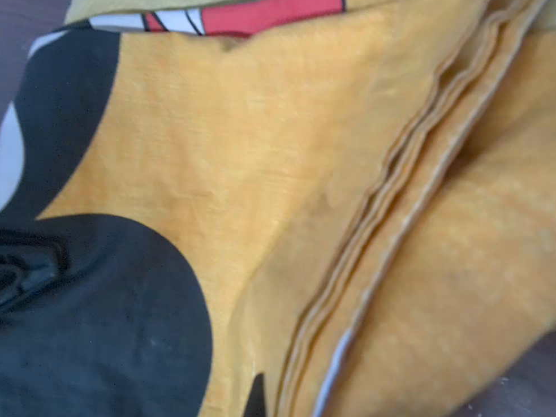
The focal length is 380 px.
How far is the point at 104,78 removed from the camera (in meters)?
0.173

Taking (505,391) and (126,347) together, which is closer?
(505,391)

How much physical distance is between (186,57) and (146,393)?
0.146m

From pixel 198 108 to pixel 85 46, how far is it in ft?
0.204

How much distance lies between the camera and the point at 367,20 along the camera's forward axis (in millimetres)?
138

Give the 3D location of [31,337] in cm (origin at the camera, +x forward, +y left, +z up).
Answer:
(17.6, 11.3, -5.5)

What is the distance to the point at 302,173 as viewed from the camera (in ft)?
0.504

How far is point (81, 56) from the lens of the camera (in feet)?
0.560

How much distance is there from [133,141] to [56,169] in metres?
0.036

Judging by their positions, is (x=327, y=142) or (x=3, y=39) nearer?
(x=327, y=142)

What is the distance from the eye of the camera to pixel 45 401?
0.584 feet

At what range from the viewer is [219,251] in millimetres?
175

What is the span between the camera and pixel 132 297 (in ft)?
0.591

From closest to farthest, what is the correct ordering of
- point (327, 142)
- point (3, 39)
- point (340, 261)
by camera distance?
1. point (340, 261)
2. point (327, 142)
3. point (3, 39)

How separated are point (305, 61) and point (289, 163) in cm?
3.9

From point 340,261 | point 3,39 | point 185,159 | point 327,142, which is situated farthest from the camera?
point 3,39

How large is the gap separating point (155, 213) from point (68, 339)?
0.067 m

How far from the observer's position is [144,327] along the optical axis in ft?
0.592

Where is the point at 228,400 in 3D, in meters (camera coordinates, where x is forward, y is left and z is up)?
(0.175, 0.022, -0.079)

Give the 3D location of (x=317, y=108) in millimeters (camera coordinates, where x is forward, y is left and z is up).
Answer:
(150, -16, 38)

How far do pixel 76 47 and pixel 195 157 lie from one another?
0.075 m

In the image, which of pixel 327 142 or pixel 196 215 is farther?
pixel 196 215

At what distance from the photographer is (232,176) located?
0.170 meters
